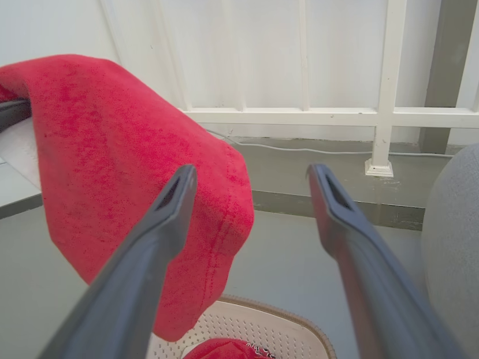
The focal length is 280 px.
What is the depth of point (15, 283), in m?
0.71
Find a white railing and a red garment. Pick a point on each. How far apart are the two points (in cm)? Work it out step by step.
White railing: at (390, 115), depth ≈ 70.8 cm
Red garment: at (118, 138), depth ≈ 14.9 cm
Gap across the image ≈ 44.5 cm
Depth gap = 70.8 − 14.9 = 55.9 cm
Total distance = √(gap across the image² + depth gap²) = √(44.5² + 55.9²) = 71.4 cm
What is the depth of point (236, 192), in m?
0.17
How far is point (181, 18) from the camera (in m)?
1.00
